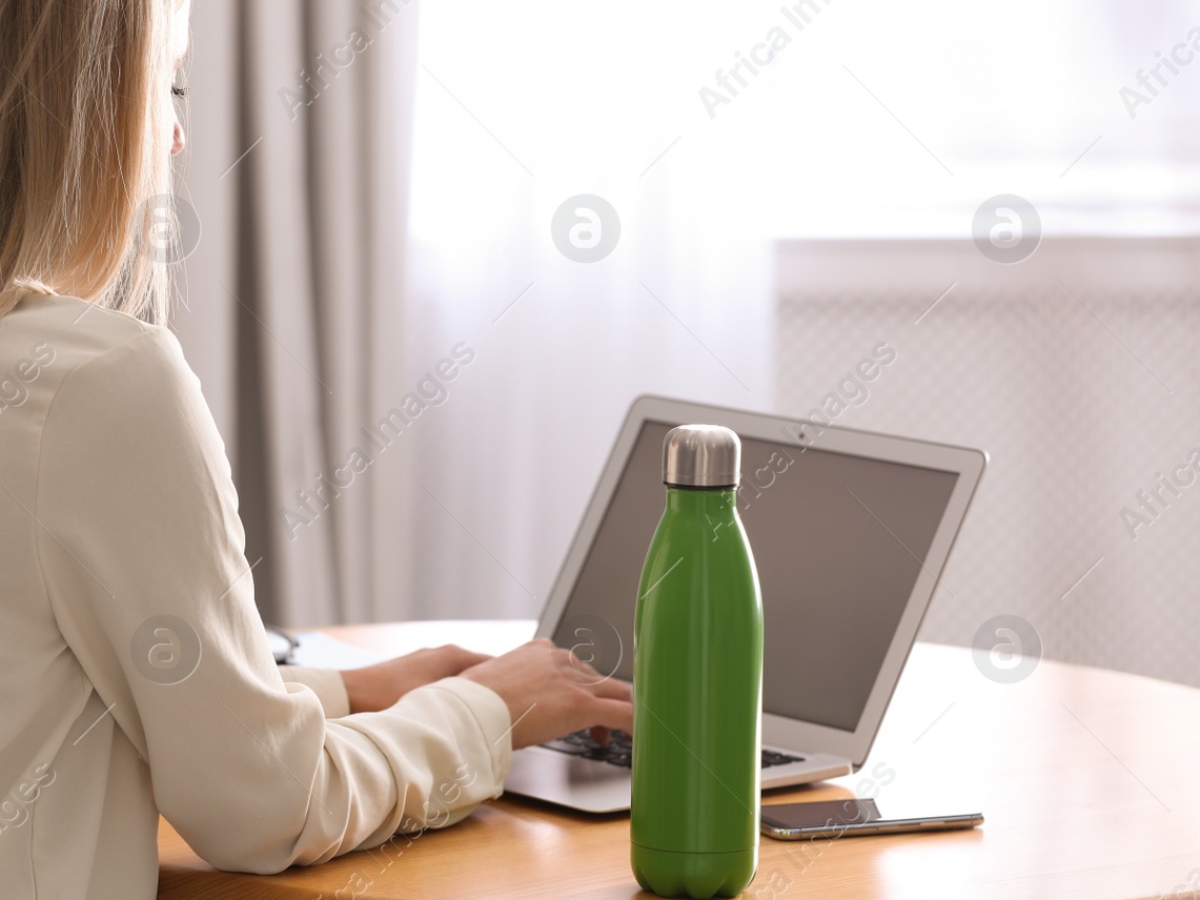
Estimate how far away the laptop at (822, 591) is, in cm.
300.8
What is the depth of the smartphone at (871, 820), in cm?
281.5
